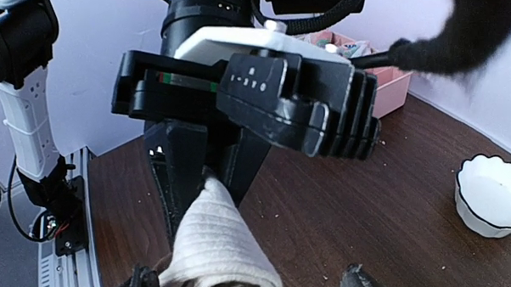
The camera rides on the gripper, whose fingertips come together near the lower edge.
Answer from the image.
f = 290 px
From the wrist cam's point of view, where is the cream-white ribbed fabric sock roll relative to the gripper's aim, horizontally and vertically?
1.0 centimetres left, 0.8 centimetres up
From where this photo was taken, how far away is the cream-white ribbed fabric sock roll?
9.4 centimetres
